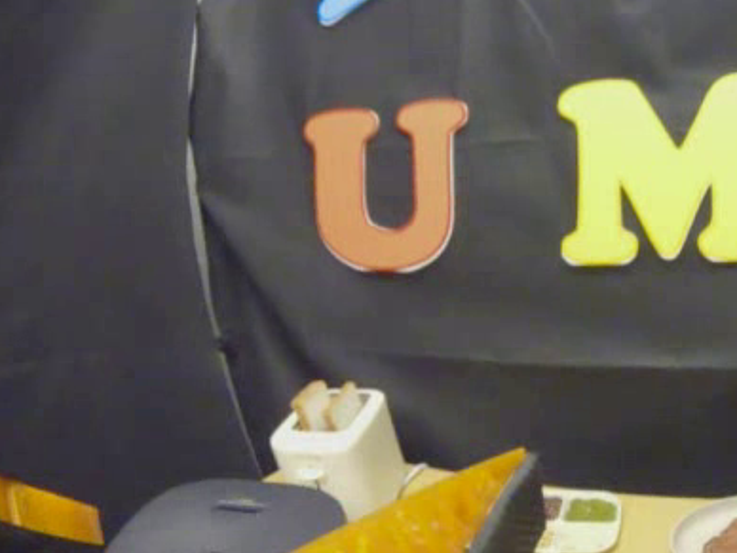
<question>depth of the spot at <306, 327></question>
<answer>around 109.9 cm</answer>
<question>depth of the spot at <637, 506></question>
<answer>around 71.8 cm</answer>
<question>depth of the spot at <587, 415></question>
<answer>around 86.7 cm</answer>
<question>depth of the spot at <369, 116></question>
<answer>around 100.2 cm</answer>
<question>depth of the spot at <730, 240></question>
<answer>around 72.9 cm</answer>
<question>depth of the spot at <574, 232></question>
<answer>around 85.5 cm</answer>
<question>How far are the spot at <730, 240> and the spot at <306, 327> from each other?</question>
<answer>around 73.2 cm</answer>
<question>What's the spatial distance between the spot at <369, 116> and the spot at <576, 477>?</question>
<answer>around 74.2 cm</answer>
